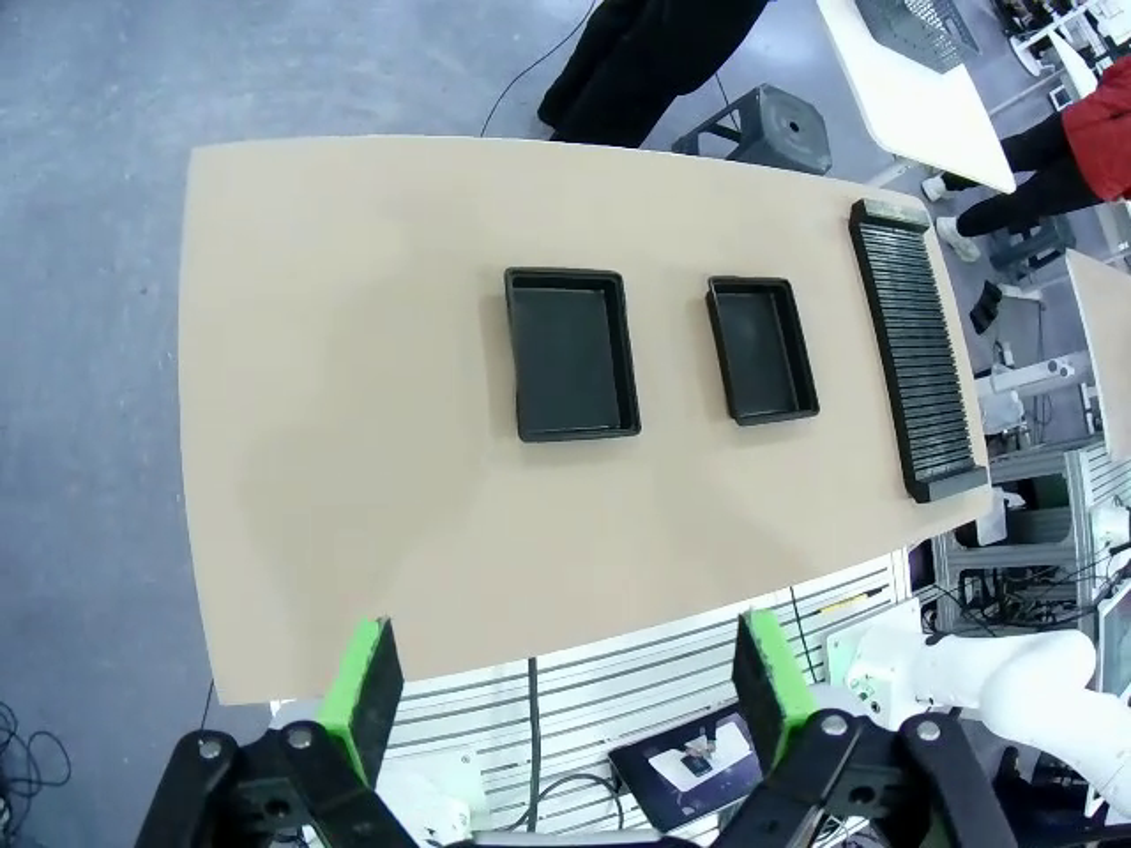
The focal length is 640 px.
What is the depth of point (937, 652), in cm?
81.8
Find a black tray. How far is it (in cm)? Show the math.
Position in the image: (575, 384)
Edges: (515, 357), (629, 347)
Apparent size = √((629 − 515)² + (357 − 347)²) = 114 px
Physical size ≈ 13.0 cm
Distance from the camera = focal length × physical size / apparent size = 640 × 13.0 / 114 = 73.0 cm
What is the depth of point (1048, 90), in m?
3.118
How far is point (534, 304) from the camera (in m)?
0.699
